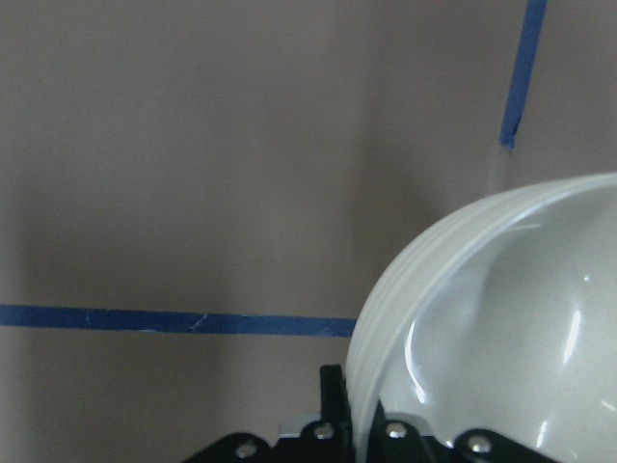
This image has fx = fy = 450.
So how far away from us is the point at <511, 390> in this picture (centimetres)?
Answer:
approx. 18.8 centimetres
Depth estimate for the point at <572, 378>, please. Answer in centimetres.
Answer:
approx. 18.3 centimetres
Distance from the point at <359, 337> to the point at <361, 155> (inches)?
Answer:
approx. 3.7 inches
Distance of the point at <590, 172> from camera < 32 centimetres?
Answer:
yes
